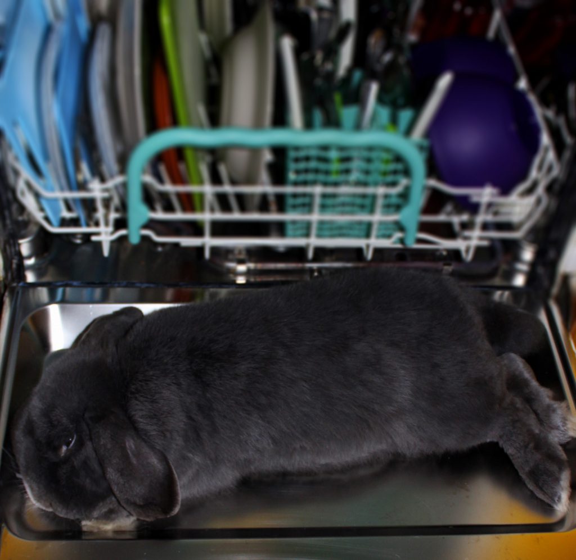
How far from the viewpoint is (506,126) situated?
1.03 m

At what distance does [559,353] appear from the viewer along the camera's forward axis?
1.08m

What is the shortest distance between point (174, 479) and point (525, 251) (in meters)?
0.71

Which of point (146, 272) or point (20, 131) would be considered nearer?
point (20, 131)

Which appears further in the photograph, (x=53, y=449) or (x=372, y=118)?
(x=372, y=118)

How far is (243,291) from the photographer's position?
3.60 ft

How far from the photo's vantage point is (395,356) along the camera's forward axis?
0.90 meters

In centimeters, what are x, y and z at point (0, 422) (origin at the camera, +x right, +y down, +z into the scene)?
(-40, 20, 94)

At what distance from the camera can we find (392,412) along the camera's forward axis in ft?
2.93

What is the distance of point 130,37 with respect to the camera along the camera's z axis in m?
0.94

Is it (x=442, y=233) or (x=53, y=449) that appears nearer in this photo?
(x=53, y=449)

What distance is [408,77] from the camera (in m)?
1.07

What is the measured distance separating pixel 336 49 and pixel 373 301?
1.46 ft

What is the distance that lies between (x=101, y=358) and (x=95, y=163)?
34 centimetres

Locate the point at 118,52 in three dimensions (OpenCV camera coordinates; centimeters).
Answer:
(-23, -31, 93)

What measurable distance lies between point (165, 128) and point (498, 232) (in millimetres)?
592

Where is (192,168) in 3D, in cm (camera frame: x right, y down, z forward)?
(-14, -17, 100)

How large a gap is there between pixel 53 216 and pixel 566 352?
84cm

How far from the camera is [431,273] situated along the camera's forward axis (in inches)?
40.7

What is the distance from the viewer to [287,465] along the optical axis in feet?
3.04

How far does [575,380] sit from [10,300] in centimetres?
89
